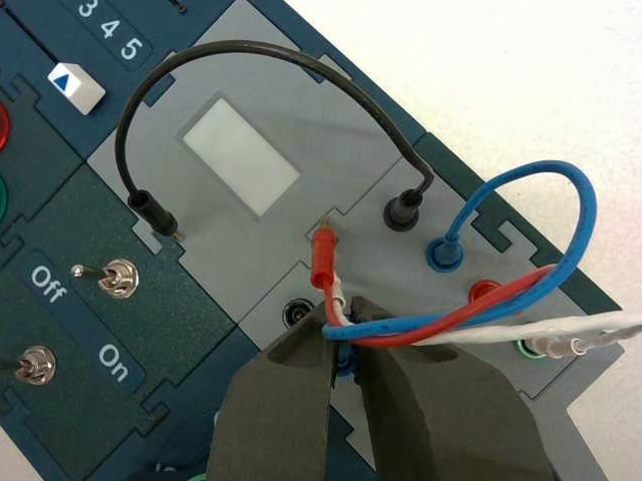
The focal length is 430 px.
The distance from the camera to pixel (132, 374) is 17 centimeters.
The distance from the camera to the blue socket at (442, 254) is 15 centimeters.
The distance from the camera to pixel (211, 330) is 16 centimeters.
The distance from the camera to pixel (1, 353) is 17 centimeters.
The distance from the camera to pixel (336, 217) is 16 centimeters.
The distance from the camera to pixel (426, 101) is 17 centimeters.
